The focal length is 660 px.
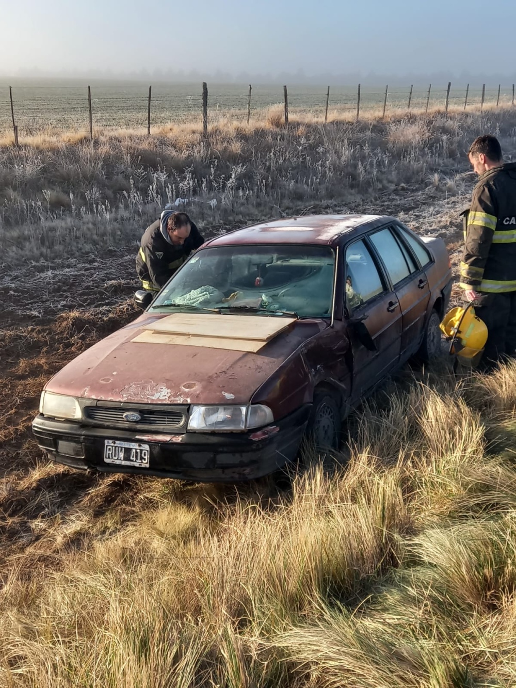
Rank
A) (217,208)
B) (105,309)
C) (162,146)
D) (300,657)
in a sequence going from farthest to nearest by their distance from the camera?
(162,146)
(217,208)
(105,309)
(300,657)

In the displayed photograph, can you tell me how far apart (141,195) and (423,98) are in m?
57.4

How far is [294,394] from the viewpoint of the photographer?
371 centimetres

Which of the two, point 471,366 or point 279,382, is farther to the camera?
point 471,366

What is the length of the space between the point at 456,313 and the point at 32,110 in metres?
40.0

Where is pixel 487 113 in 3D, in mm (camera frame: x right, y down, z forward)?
(9750, -9783, 28172)

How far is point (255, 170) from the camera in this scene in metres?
15.9

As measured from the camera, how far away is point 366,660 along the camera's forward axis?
2.12 meters

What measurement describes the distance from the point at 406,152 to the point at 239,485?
57.4ft

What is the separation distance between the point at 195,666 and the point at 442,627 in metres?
0.85

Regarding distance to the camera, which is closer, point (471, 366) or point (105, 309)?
point (471, 366)

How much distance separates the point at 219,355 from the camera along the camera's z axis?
389cm

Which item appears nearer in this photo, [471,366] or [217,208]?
[471,366]

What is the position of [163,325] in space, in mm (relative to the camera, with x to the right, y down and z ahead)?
(-635, -124, 4441)

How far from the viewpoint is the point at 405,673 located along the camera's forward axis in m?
2.04

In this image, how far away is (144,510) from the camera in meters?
3.92

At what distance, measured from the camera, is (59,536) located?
3.71 metres

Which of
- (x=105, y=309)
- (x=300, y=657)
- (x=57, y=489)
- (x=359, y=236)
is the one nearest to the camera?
(x=300, y=657)

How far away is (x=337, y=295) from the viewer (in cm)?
450

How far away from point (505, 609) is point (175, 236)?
464 cm

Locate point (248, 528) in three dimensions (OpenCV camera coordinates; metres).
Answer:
(-0.04, 0.85, 3.07)

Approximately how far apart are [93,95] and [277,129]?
54578mm

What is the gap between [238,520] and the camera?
331 centimetres
